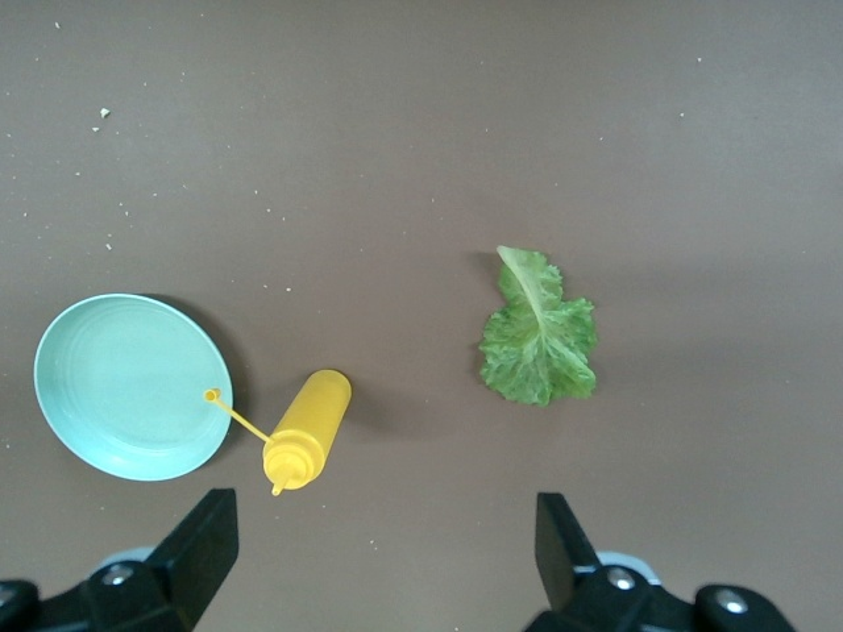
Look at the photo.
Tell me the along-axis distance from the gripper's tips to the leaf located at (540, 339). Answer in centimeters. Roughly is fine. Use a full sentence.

Projected onto the approach axis, the distance from the fingertips to the leaf located at (540, 339) comes to 32 centimeters.

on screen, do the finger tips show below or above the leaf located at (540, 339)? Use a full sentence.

In the camera image, the finger tips are below the leaf located at (540, 339).

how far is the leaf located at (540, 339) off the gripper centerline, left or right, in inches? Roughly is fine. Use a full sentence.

Centering the tool tip on the leaf located at (540, 339) calls for a sideways translation of 5 inches to the right.

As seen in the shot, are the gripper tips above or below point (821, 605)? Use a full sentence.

In the shot, the gripper tips are above point (821, 605).

